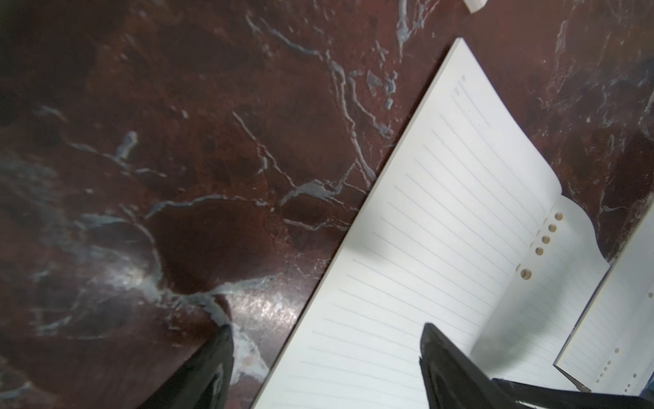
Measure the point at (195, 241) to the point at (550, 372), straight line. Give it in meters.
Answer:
~0.379m
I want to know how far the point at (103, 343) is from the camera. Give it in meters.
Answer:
~0.082m
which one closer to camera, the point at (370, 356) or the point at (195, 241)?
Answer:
The point at (195, 241)
